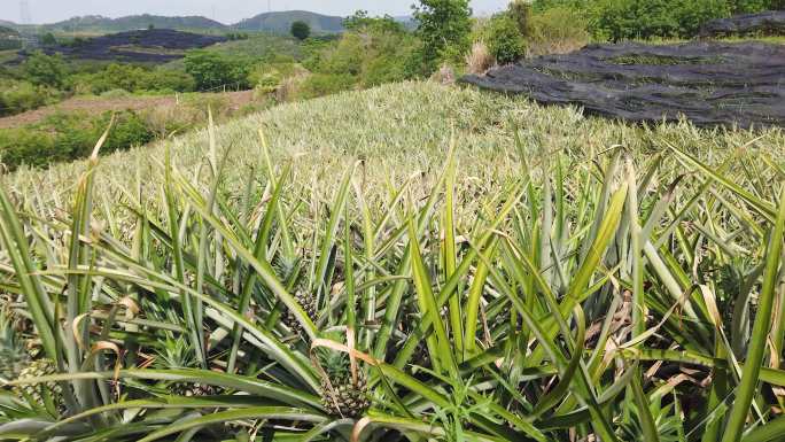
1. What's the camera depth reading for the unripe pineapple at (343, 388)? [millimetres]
About 1134 mm.
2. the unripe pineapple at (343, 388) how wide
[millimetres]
About 88 mm.
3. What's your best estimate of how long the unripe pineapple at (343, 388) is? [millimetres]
About 130 mm.
